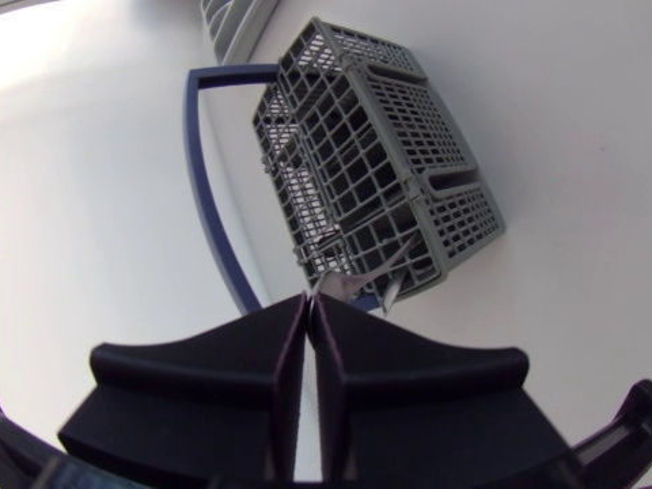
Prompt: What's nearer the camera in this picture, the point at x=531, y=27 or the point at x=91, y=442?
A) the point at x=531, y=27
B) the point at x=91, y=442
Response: B

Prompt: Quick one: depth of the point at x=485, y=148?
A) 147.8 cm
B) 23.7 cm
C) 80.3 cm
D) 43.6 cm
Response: B

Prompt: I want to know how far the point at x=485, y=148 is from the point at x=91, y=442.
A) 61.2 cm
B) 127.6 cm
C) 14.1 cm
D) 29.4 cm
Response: D

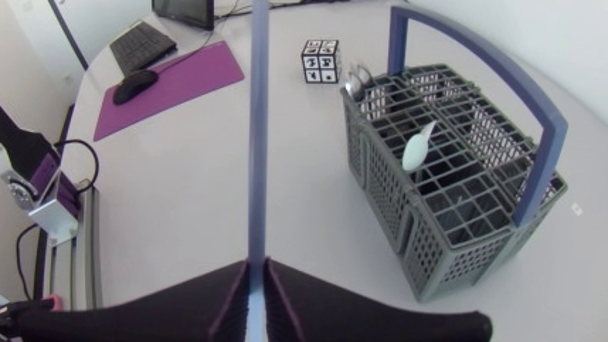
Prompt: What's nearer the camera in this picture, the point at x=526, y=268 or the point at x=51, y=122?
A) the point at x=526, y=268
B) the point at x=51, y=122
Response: A

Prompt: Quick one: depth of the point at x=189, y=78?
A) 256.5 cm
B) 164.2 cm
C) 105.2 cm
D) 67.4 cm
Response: D

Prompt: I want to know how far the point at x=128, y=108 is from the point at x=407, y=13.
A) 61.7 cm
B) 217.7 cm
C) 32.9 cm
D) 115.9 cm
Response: A

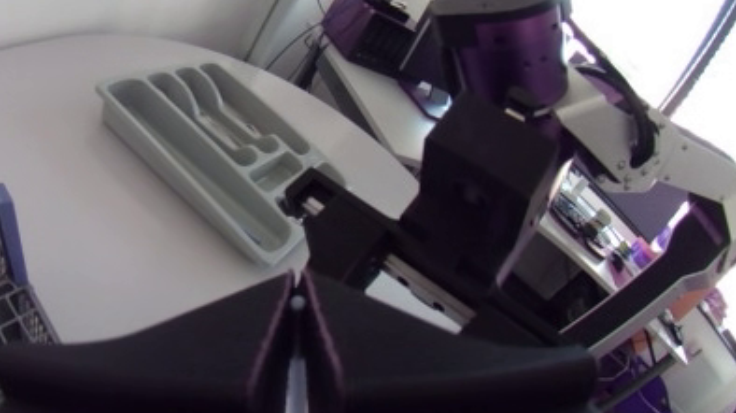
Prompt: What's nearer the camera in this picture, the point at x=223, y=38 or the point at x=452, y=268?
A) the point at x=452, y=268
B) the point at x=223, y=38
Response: A

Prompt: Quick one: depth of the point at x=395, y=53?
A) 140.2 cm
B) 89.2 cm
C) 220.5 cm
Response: A

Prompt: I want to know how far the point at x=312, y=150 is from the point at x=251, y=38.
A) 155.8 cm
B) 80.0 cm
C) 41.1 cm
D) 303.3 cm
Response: C

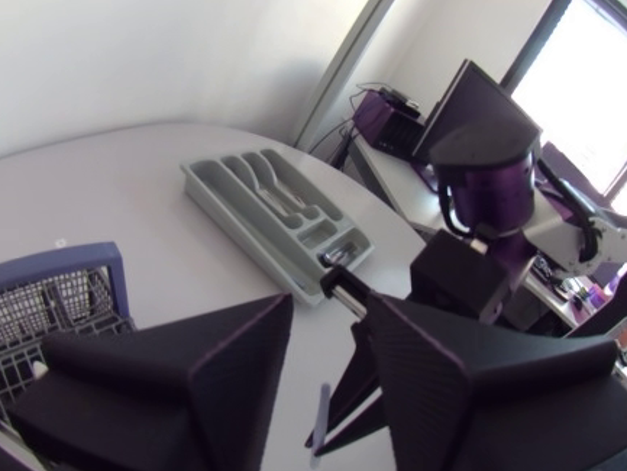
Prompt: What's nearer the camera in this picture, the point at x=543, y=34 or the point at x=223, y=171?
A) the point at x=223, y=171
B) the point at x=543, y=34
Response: A

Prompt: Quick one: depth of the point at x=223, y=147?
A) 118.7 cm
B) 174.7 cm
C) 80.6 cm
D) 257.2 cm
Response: C

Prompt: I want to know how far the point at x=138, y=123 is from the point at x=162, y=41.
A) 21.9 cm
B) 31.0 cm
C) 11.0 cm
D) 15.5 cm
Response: A

